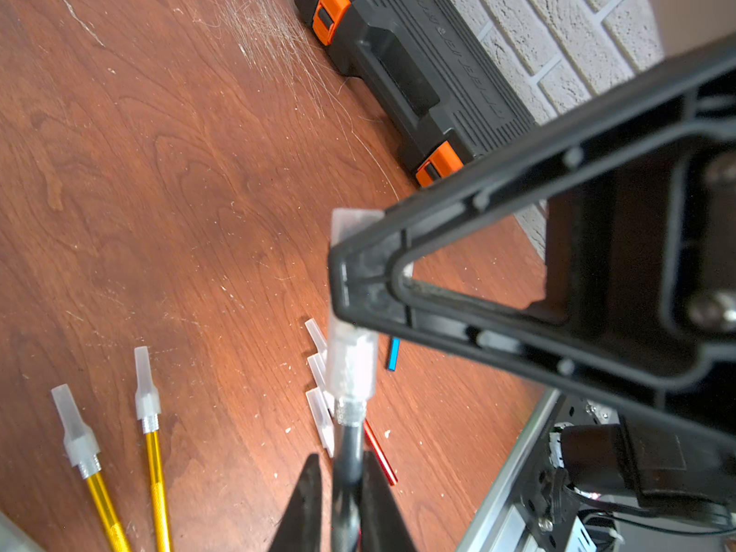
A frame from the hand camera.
direct distance pixel <167, 360>–pixel <14, 479> (cm): 8.4
direct distance pixel <301, 38>–pixel <192, 365> (cm): 40.0
direct distance pixel <189, 275>–pixel <65, 205> (cm): 8.9
pixel <192, 365> or pixel <301, 38> farther away: pixel <301, 38>
depth at pixel <14, 479> (cm): 13.9
excess range of pixel <461, 475> relative to pixel <189, 275> (cm): 7.0
